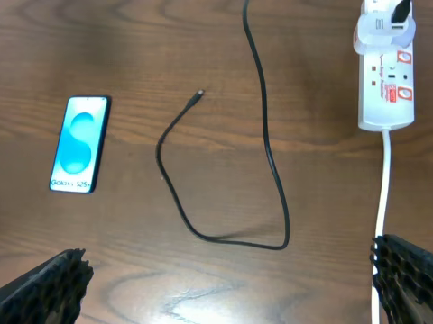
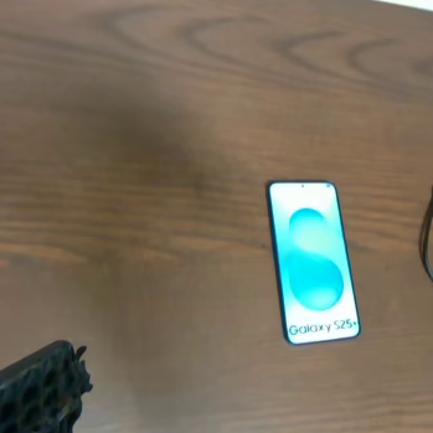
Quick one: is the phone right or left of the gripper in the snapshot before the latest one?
left
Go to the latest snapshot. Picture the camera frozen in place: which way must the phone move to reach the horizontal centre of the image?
left
